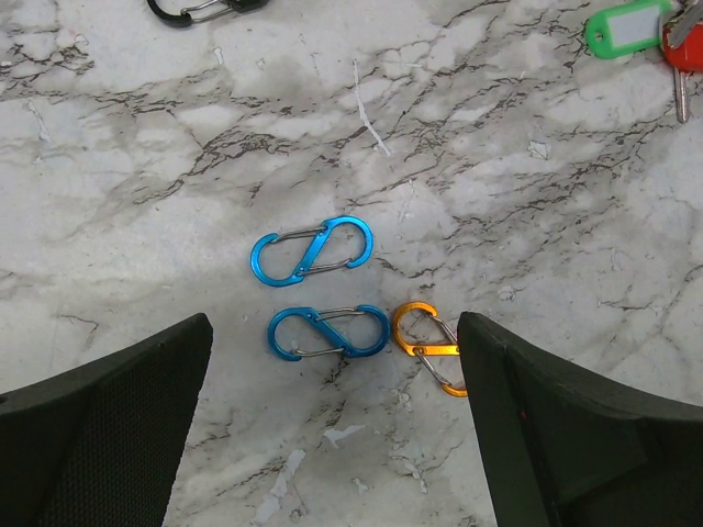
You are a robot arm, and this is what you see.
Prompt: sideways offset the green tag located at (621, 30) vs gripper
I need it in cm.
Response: 13.4 right

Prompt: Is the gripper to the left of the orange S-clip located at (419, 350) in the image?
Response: Yes

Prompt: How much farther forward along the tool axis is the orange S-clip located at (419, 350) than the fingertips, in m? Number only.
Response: 0.012

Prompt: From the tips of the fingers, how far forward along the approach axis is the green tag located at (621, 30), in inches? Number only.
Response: 5.3

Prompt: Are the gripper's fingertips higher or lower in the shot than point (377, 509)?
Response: Higher

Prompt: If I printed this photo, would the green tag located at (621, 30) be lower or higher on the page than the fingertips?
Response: Higher

